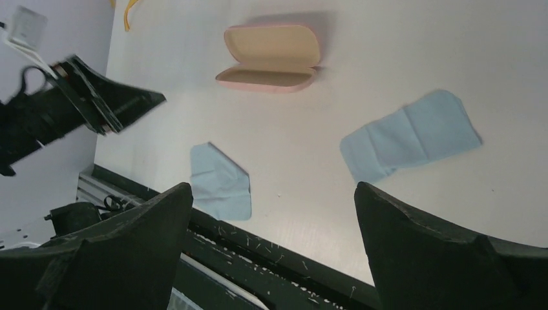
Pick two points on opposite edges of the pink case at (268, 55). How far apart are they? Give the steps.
Actual size ≈ 9.1 cm
Endpoints: (268, 25), (268, 92)
Size in pixels = 92 - 25 = 67 px
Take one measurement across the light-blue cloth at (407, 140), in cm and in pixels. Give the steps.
Actual size ≈ 6.5 cm
Endpoints: (394, 112), (419, 164)
Size in pixels = √((419 - 394)² + (164 - 112)²) = 58 px
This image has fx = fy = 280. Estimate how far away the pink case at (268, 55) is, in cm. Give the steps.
Depth = focal length · actual size / size in pixels = 280 · 9.1 / 67 = 38.0 cm
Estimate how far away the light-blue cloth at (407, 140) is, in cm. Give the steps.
Depth = focal length · actual size / size in pixels = 280 · 6.5 / 58 = 31.4 cm
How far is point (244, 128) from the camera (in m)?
0.443
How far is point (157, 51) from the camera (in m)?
0.588
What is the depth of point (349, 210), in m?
0.342
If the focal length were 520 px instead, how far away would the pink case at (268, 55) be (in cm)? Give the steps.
Depth = focal length · actual size / size in pixels = 520 · 9.1 / 67 = 70.6 cm
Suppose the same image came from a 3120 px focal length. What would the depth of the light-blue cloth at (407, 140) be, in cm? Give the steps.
Depth = focal length · actual size / size in pixels = 3120 · 6.5 / 58 = 349.7 cm
